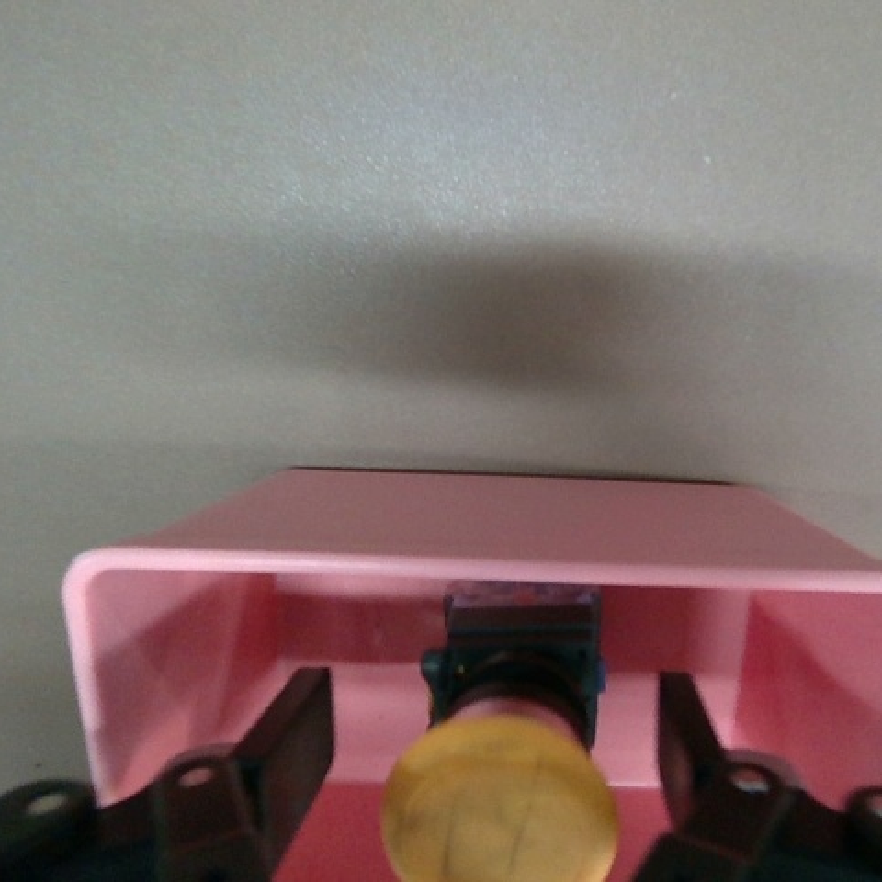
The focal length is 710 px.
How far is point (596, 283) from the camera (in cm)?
17.6
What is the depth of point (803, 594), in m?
0.169
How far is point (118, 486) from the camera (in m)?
0.183
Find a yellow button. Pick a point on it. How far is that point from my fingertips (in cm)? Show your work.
Where the fingertips would meet: at (499, 702), depth: about 16.4 cm
Yellow button: at (495, 798), depth: about 10.9 cm
Ahead = object depth - fingertip depth = 10.9 - 16.4 = -5.5 cm
Right of the fingertips: about 0.3 cm
Down from the fingertips: about -0.5 cm
Straight-line distance = sqrt(ahead^2 + right^2 + down^2) = sqrt((-5.5)^2 + 0.3^2 + (-0.5)^2) = 5.5 cm
